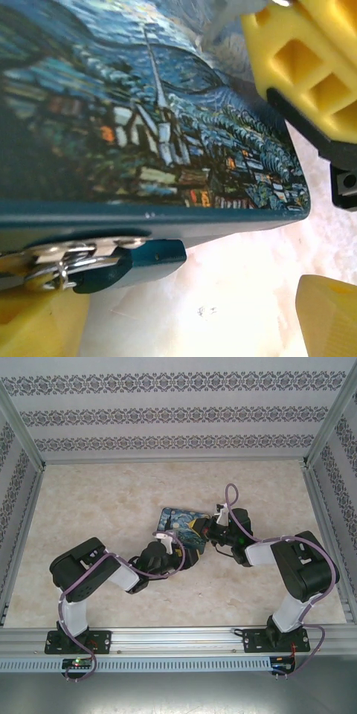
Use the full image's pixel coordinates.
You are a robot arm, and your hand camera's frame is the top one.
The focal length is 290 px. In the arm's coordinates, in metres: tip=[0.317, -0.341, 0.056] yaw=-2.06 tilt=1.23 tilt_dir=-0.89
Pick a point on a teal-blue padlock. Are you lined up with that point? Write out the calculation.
Teal-blue padlock: at (124, 263)
Spot straight below the gripper: (114, 304)
Gap right in the image ≈ -0.032 m (measured parallel to the ground, though from here the point appears right of the landing spot)
Gap up in the image ≈ -0.002 m
Image right, in the arm's axes = (cos(yaw), sin(yaw)) = (cos(-2.06), sin(-2.06)) = (-0.470, -0.883)
Image up, in the arm's axes = (-sin(yaw), cos(yaw)) = (0.883, -0.470)
Move = gap right × image right + gap up × image up = -0.032 × (-0.470, -0.883) + (-0.002) × (0.883, -0.470) = (0.013, 0.029) m
Target = tip + move = (0.317, -0.341) + (0.013, 0.029) = (0.330, -0.312) m
Distance to move = √(0.013² + 0.029²) = 0.032 m
Lined up (within 0.02 m)? 0.032 ≥ 0.02, so no
